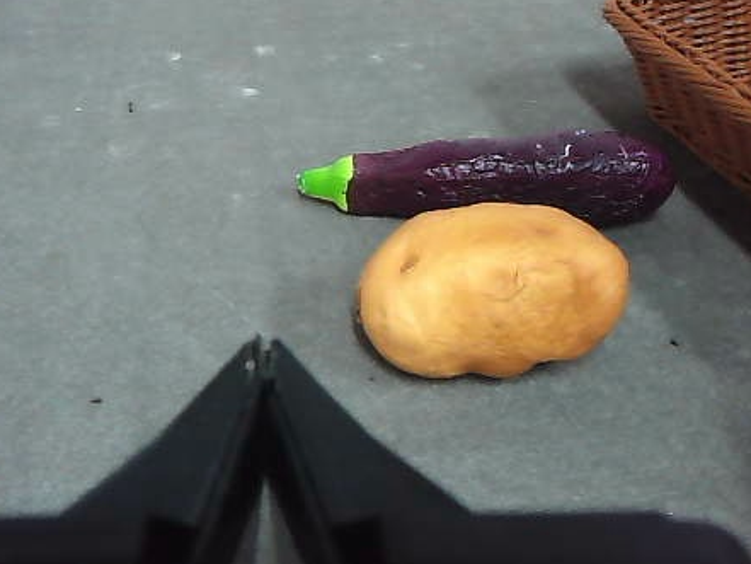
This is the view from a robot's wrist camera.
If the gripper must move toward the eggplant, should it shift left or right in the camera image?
right
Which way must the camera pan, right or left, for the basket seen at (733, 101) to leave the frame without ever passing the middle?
left
